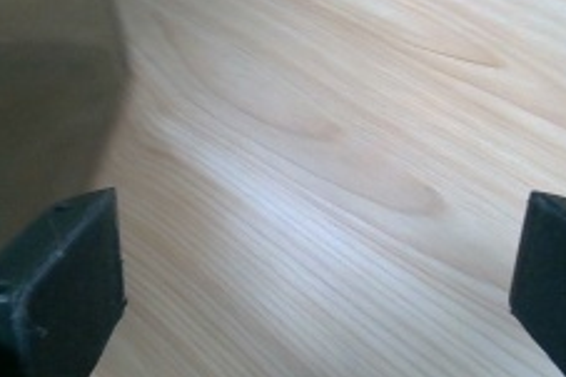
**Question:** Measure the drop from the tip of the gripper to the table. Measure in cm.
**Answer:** 4.7 centimetres

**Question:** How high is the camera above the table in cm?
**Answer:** 14.6 centimetres

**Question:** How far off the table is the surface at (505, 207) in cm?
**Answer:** 0.0 centimetres

